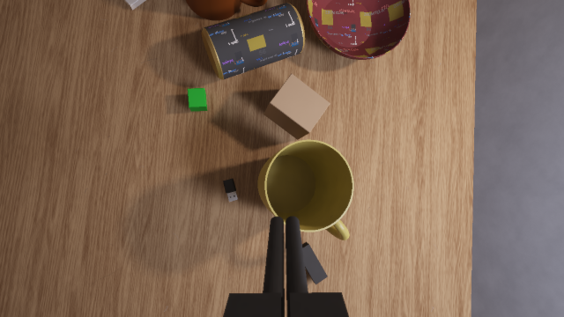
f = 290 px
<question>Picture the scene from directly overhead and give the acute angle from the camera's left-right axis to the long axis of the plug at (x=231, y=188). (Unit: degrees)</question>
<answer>75</answer>
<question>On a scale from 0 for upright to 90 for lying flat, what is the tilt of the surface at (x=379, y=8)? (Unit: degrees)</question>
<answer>49</answer>
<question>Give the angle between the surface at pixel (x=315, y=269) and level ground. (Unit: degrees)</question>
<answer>0</answer>
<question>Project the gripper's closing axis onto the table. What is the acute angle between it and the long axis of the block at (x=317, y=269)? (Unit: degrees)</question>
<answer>60</answer>
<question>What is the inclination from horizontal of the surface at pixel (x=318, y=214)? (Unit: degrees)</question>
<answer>88</answer>
